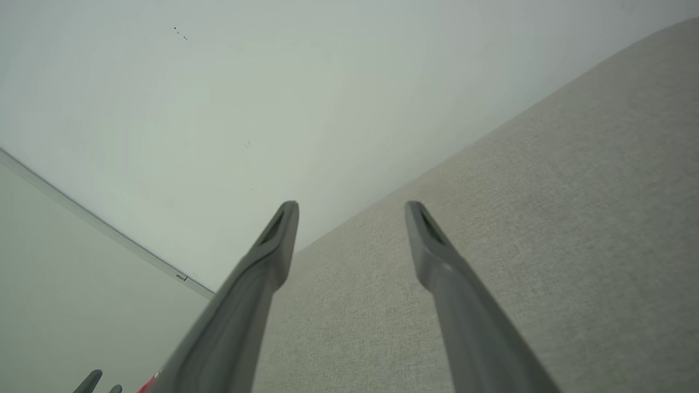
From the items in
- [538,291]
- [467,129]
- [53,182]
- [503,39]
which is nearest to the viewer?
[538,291]

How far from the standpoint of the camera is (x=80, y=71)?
624 mm

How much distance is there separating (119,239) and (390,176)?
985 mm

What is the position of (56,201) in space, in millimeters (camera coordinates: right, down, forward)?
(-986, 28, 847)

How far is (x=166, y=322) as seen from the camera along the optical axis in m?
0.897

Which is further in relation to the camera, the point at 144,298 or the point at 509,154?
the point at 144,298

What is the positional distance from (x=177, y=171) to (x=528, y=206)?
833 mm

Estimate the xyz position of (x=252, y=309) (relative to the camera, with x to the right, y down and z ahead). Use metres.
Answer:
(-0.025, 0.031, 0.069)

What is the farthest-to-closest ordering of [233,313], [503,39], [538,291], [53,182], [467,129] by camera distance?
[53,182], [467,129], [503,39], [538,291], [233,313]

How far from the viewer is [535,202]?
250mm

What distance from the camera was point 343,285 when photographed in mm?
368

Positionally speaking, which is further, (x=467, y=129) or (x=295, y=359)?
(x=467, y=129)

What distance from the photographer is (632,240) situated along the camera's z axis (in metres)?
0.175

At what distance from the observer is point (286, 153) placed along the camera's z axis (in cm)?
67.2

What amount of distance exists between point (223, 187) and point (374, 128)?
46.3 centimetres

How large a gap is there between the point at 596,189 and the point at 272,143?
611 mm

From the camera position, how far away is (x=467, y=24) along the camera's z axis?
48.1 cm

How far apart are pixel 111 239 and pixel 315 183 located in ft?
2.628

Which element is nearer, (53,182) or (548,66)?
(548,66)

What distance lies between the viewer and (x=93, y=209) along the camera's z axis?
2.912 ft

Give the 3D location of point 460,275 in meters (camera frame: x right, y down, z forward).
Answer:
(0.030, 0.022, 0.071)

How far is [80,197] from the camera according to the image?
867 millimetres

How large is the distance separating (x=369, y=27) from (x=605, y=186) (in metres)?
0.463
